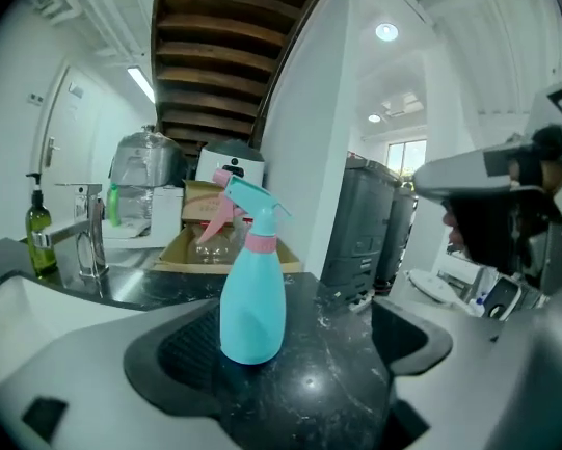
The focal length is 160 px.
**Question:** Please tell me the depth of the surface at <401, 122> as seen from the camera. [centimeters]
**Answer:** 463.6 cm.

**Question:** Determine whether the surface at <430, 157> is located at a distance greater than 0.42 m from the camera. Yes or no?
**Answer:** Yes.

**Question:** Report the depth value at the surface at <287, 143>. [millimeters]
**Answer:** 1059 mm.

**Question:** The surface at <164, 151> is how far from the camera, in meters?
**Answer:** 1.042 m.

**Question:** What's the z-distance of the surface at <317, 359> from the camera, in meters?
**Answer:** 0.229 m.

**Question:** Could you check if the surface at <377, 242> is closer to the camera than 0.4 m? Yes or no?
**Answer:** No.

